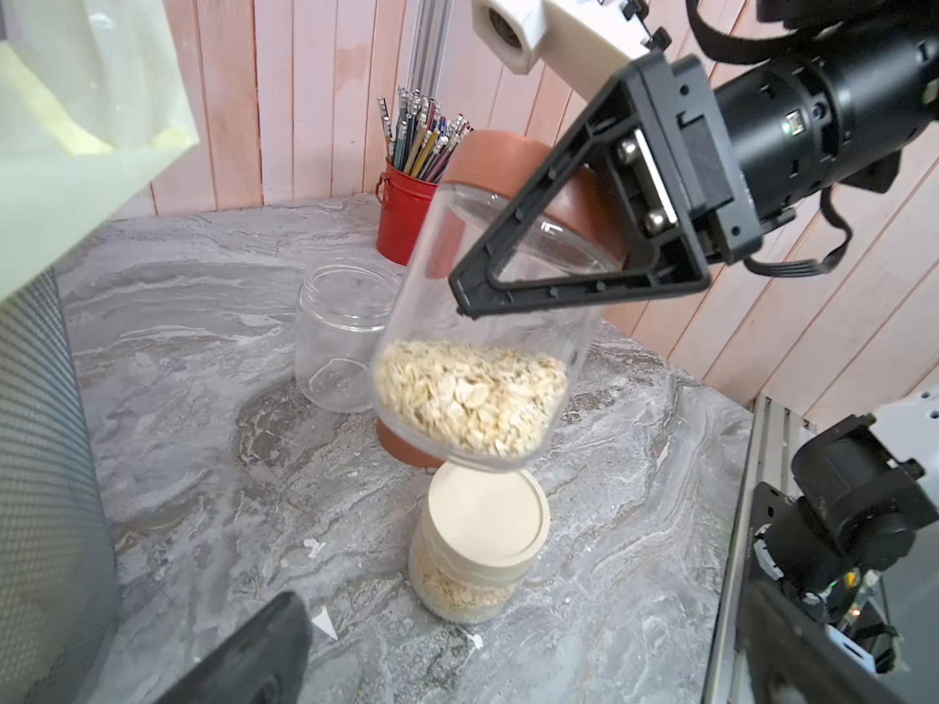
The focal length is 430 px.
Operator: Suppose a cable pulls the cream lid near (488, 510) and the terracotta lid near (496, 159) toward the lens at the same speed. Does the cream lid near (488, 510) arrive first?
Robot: No
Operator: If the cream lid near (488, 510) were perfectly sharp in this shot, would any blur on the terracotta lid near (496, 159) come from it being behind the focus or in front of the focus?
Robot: In front of the focus
